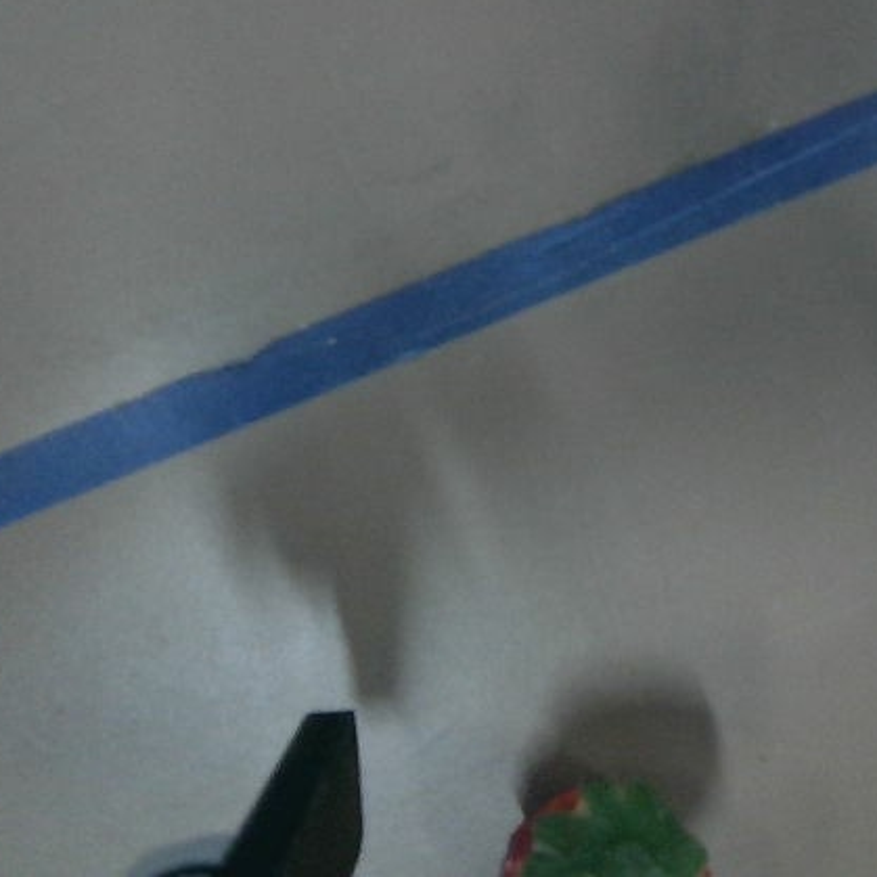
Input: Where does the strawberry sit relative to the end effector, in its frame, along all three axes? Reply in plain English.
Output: Roughly 0.3 inches left, 0.4 inches down and 0.4 inches back.
